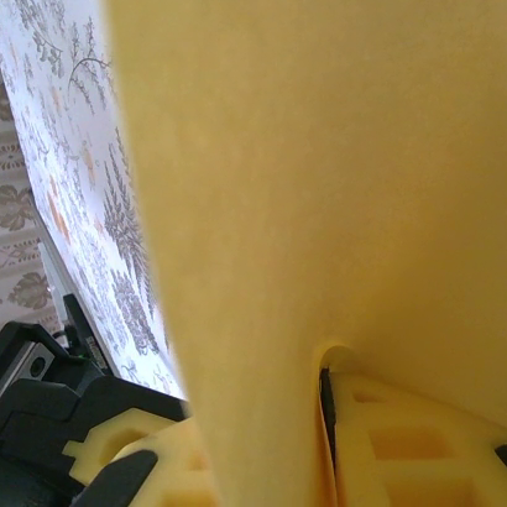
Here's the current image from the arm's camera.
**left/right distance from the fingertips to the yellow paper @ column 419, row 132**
Maybe 0.5 in to the right.

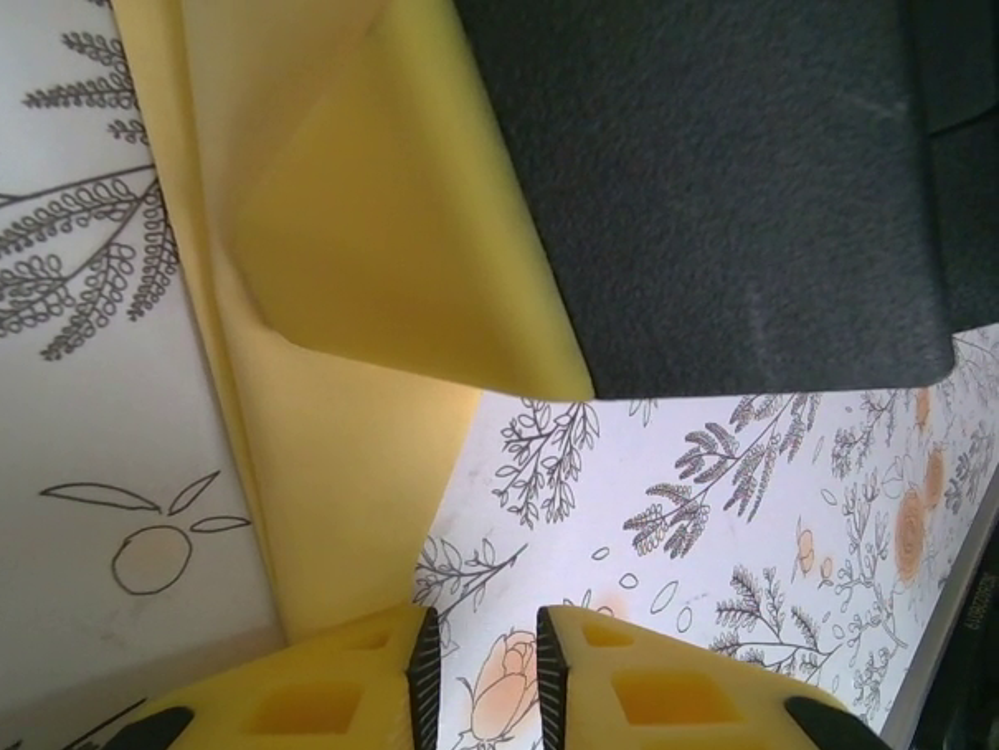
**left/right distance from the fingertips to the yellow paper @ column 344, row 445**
Maybe 0.8 in to the left.

